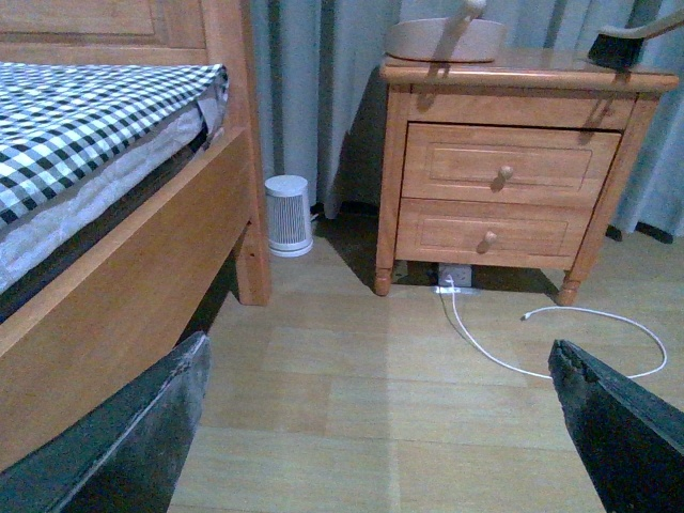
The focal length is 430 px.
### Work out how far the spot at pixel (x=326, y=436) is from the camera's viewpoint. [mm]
Roughly 689mm

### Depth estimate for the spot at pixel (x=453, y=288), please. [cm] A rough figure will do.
Roughly 103cm

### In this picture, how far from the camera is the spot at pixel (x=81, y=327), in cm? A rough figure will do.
Roughly 32cm

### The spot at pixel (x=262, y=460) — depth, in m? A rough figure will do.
Roughly 0.65m

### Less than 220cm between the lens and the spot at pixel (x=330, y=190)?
Yes

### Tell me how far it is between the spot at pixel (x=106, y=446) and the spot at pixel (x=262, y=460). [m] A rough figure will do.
Roughly 0.65m

